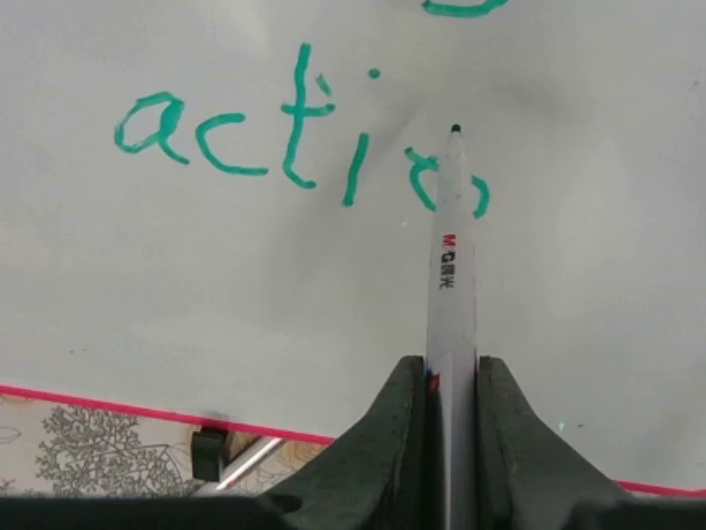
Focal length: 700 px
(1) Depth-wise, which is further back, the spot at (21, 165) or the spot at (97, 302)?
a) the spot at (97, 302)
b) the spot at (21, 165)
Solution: a
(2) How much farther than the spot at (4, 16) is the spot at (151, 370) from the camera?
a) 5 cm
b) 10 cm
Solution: b
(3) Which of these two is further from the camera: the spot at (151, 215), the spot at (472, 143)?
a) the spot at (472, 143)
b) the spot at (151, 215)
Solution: b
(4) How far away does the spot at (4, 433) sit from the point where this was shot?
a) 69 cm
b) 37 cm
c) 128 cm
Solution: b
